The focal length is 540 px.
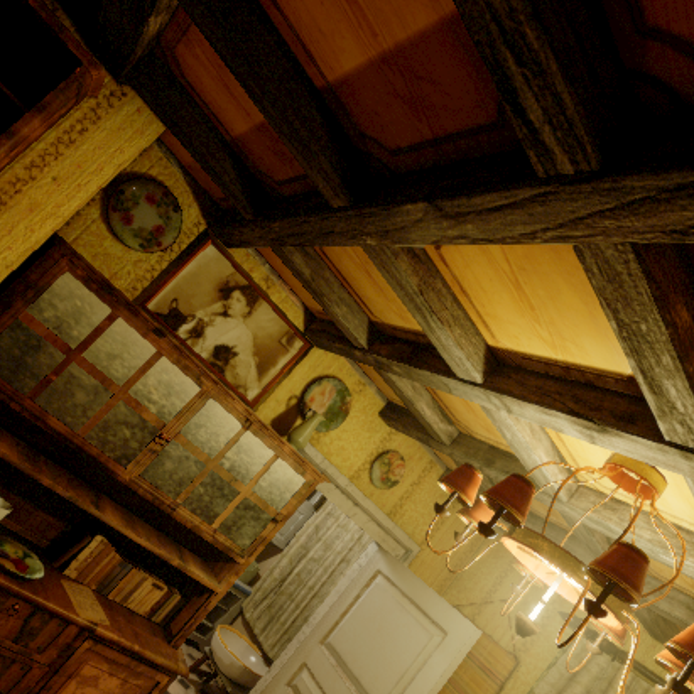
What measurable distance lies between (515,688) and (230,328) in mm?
3128

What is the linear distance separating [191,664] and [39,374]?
4.20m

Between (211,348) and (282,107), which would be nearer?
(282,107)

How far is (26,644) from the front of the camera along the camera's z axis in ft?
7.73

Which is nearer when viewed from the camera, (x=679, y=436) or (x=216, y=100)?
(x=679, y=436)

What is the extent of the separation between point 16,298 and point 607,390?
2294 millimetres

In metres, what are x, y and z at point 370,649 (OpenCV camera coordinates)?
(0.16, 2.06, 3.47)

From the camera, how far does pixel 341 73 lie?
1438 mm

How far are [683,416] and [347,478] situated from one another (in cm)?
264

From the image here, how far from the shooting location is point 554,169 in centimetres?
101

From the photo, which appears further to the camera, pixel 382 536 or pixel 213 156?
pixel 382 536

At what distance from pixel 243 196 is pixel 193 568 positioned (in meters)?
1.96

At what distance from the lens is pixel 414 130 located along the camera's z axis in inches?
55.2

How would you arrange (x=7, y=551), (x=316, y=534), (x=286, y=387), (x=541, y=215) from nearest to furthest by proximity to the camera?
1. (x=541, y=215)
2. (x=7, y=551)
3. (x=286, y=387)
4. (x=316, y=534)

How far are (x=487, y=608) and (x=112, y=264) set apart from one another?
3634 millimetres

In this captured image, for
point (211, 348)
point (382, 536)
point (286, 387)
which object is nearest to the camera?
point (211, 348)

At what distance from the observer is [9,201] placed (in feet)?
7.07

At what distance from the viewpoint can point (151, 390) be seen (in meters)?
2.56

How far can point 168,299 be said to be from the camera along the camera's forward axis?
9.90 ft

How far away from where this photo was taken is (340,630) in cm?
374

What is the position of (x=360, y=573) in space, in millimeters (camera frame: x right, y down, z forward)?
(104, 1754, 4008)

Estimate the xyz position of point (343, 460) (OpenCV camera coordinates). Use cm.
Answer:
(-2, 81, 374)

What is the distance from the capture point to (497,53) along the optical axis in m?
0.92
